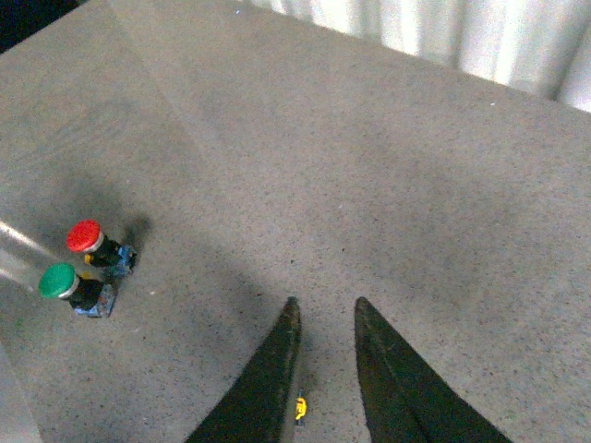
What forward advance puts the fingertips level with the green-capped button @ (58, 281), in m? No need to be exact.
0.20 m
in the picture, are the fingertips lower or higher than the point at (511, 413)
Higher
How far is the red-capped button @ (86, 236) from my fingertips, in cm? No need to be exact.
36 cm
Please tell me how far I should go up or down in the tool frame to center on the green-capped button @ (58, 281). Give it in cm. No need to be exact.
Down by 16 cm
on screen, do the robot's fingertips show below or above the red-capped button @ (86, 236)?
Below
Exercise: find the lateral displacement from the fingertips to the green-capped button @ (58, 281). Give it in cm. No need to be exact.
Left by 24 cm
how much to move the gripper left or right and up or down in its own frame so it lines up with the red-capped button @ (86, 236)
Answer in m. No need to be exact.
Left by 0.23 m, down by 0.13 m
